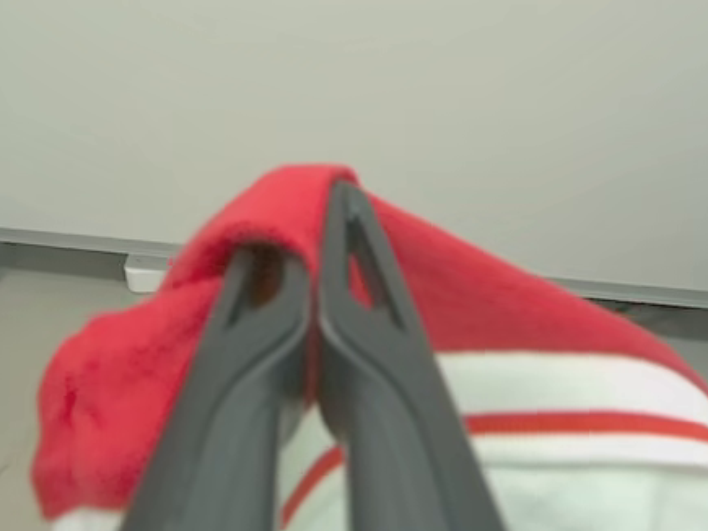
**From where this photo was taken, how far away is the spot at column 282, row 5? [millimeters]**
I'd estimate 666 mm.

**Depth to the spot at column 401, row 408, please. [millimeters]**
73 mm or so.

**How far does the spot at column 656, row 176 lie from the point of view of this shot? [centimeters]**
Maybe 69.0 cm.

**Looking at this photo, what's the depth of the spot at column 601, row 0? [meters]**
Around 0.602 m.

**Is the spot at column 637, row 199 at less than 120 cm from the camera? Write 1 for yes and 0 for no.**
1

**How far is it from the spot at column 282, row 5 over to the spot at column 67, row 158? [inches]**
Roughly 12.7 in.

